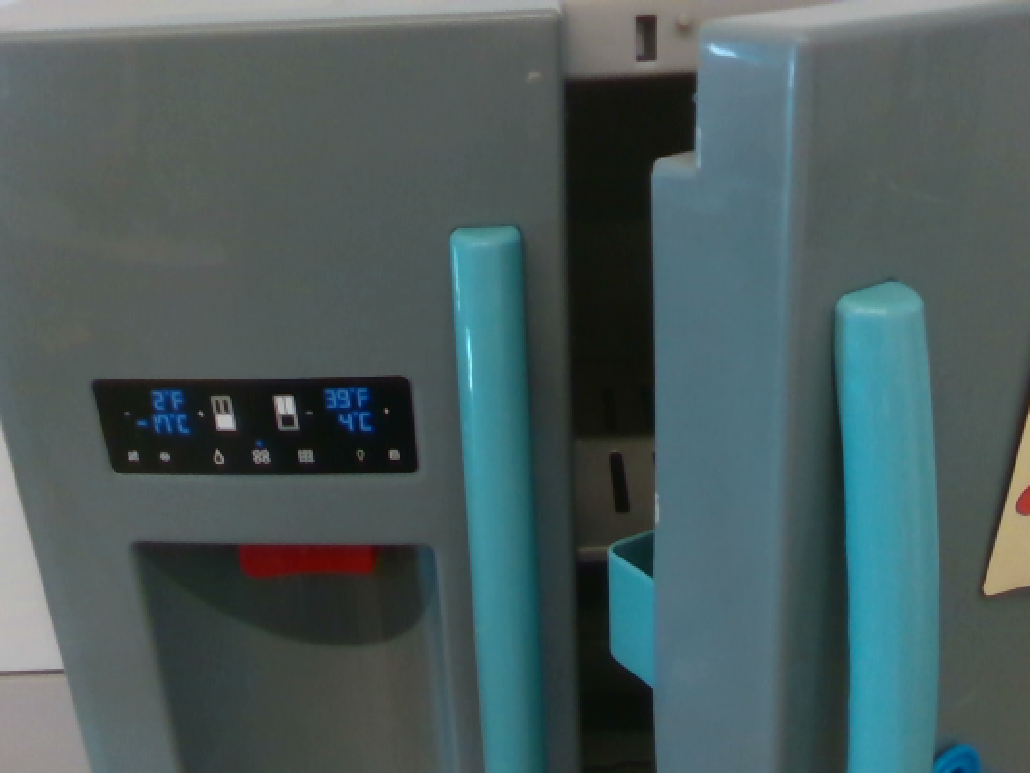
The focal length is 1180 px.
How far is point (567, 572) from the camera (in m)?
0.34
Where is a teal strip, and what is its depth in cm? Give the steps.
Location: (880, 319)
Edges: (851, 604), (938, 604)
Apparent size = 938 − 851 = 87 px
Physical size ≈ 1.8 cm
Depth = focal length × physical size / apparent size = 1180 × 1.8 / 87 = 24.4 cm
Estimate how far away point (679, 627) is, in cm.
29.1
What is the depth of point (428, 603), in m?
0.36
